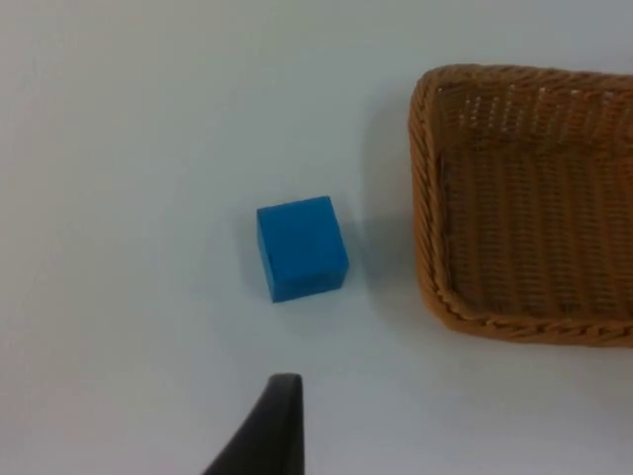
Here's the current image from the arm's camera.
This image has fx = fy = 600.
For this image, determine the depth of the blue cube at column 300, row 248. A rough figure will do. The depth is 38 cm.
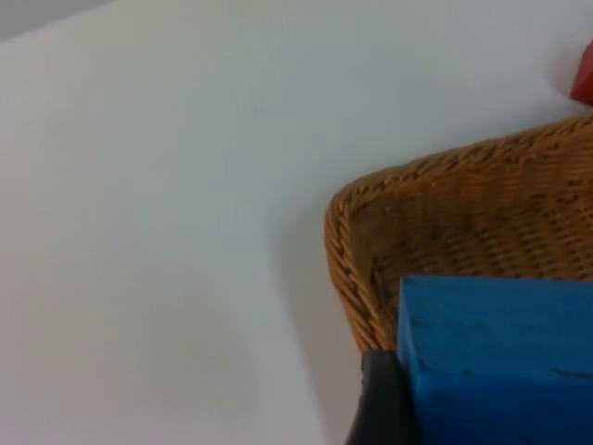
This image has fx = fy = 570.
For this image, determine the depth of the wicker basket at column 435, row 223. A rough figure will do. The depth is 36 cm.
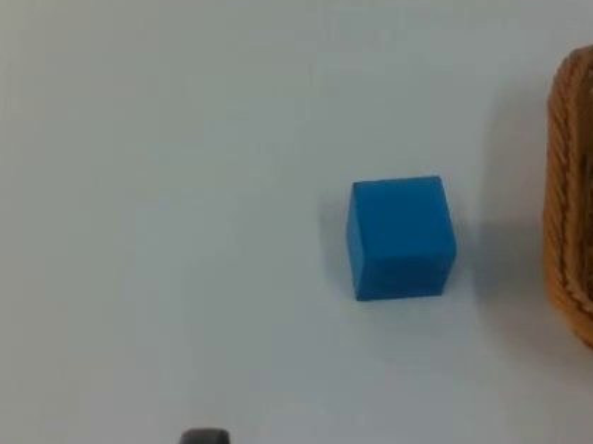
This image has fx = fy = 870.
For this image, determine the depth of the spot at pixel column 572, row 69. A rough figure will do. The depth is 50 cm.
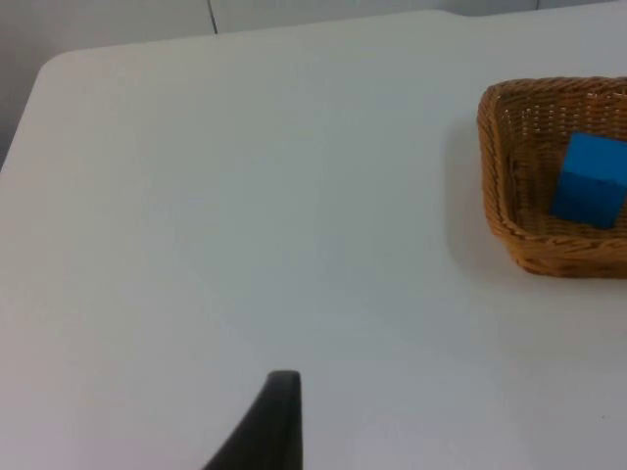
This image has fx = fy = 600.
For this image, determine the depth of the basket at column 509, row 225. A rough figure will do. The depth is 43 cm.
